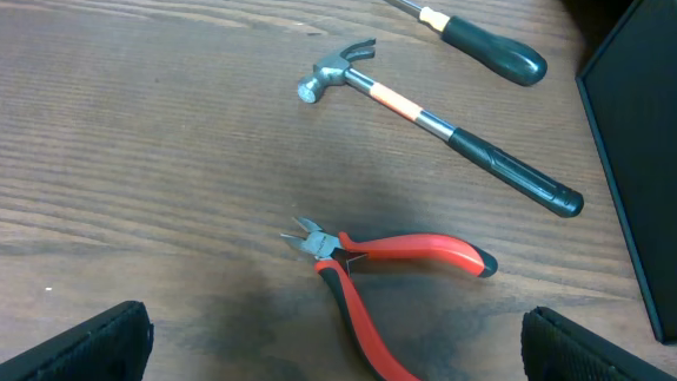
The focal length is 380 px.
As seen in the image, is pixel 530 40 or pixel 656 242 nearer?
pixel 656 242

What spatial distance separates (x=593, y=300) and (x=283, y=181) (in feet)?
0.580

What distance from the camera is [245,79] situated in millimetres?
262

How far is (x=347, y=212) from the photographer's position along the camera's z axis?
0.703 feet

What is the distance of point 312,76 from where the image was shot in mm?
247

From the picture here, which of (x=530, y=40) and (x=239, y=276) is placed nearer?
(x=239, y=276)

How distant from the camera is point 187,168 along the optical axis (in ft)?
0.742

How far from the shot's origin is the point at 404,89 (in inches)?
10.29

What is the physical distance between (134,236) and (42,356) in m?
0.152

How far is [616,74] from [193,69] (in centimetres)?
27.3

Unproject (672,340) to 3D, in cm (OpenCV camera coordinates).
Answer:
(15.8, 7.1, 17.9)

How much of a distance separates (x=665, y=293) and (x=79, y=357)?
237 millimetres

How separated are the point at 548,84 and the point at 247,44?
0.712ft

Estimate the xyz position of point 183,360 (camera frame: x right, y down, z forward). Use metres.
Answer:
(-0.072, 0.078, 0.175)

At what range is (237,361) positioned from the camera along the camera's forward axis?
0.176 m

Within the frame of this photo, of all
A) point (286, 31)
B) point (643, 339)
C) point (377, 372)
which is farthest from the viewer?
point (286, 31)

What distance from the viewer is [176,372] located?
0.173 metres

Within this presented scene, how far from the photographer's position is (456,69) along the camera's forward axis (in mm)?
272

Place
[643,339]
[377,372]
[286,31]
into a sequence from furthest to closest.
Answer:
1. [286,31]
2. [643,339]
3. [377,372]

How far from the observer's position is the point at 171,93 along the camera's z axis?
255mm

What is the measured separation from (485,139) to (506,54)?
0.066 m

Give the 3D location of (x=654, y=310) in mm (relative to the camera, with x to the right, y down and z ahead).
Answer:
(157, 60, 188)

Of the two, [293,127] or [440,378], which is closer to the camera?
[440,378]
